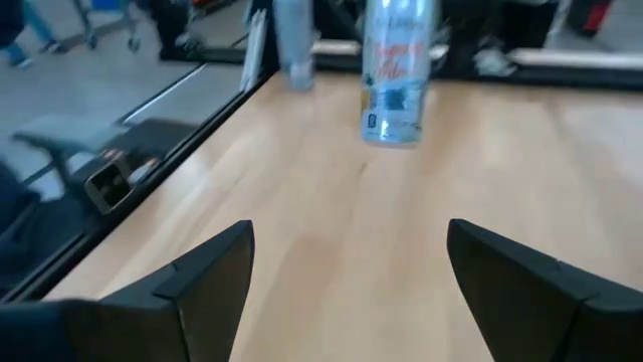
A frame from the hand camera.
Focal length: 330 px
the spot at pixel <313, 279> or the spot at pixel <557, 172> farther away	the spot at pixel <557, 172>
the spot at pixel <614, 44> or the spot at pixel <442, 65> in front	the spot at pixel <442, 65>
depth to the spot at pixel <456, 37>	55.9 cm
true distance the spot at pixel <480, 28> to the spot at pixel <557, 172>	29.2 cm
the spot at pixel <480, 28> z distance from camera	53.7 cm
